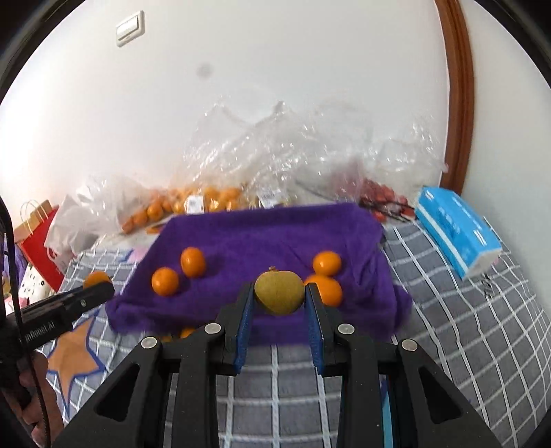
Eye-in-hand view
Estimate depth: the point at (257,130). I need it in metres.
0.377
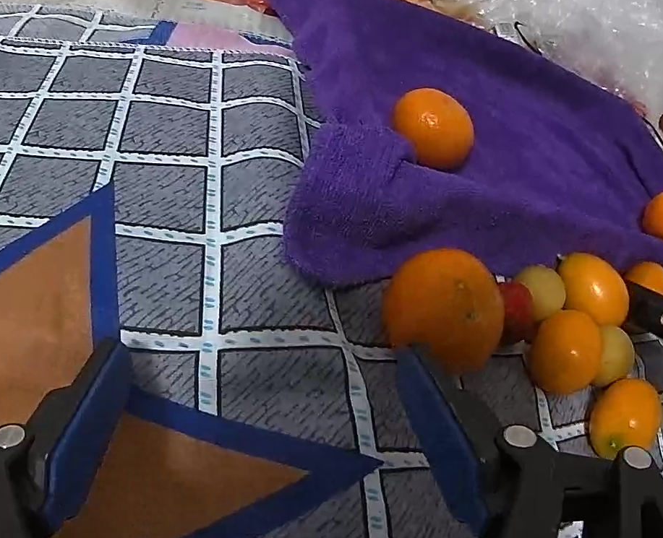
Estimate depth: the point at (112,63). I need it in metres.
0.185
